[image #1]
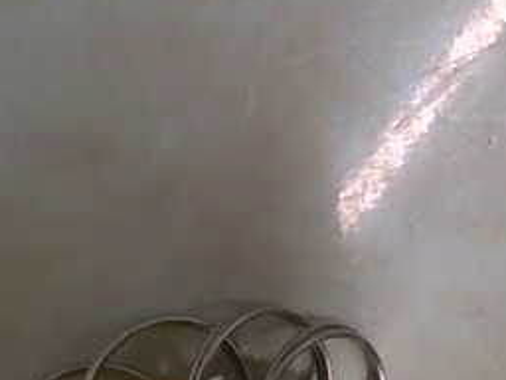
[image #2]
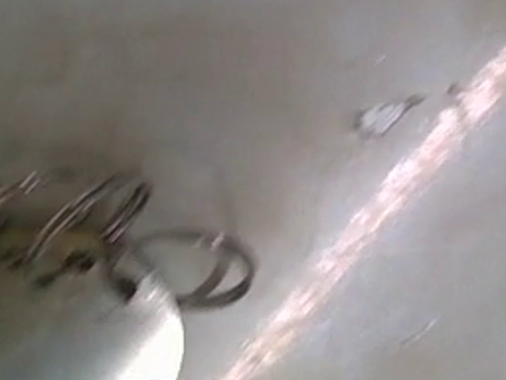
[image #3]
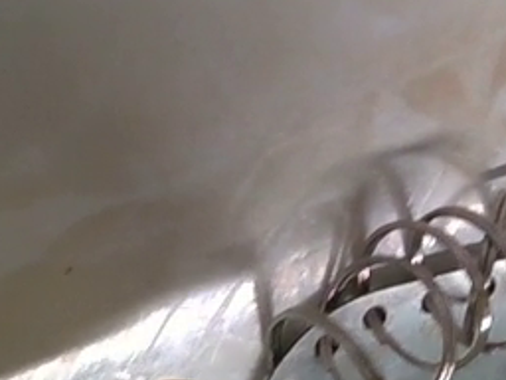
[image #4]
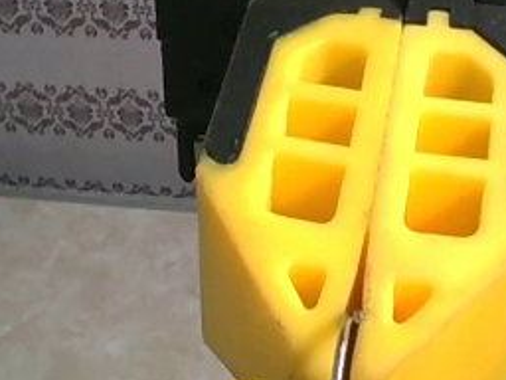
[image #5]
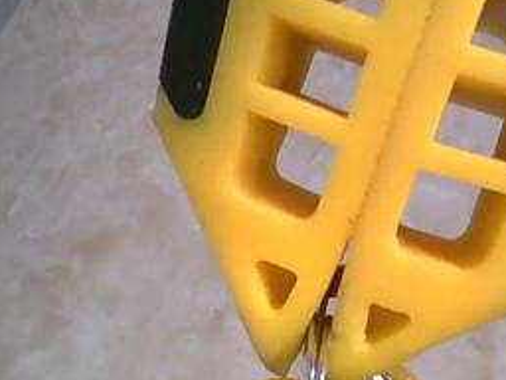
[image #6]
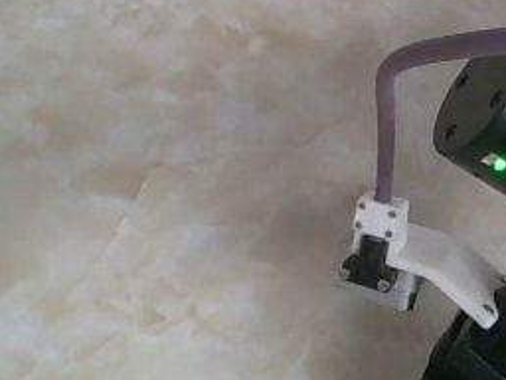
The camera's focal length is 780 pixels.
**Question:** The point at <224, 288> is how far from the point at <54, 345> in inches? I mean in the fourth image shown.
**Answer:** 26.0

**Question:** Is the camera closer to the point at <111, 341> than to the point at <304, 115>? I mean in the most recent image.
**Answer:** yes

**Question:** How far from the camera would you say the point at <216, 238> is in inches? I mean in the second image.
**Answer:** 5.2

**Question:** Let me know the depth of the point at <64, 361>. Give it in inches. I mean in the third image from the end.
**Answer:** 28.3

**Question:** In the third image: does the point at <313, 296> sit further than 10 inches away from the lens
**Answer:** no

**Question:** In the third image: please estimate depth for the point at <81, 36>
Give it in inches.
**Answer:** 3.8

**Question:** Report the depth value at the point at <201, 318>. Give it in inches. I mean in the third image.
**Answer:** 4.5

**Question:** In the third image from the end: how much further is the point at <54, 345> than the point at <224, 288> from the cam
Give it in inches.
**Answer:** 24.5

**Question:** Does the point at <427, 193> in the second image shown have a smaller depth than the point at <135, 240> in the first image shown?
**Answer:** no

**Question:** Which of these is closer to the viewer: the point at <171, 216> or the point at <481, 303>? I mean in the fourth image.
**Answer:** point at <481, 303>

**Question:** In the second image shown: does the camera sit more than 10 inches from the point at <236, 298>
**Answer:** no

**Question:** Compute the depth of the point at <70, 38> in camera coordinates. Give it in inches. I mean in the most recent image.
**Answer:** 20.3

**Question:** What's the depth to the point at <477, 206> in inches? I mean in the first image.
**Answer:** 4.4

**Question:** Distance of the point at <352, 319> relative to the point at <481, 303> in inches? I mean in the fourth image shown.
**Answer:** 0.7

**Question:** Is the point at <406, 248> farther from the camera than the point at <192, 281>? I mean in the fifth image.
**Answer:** no

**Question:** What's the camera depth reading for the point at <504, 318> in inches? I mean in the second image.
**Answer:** 5.9

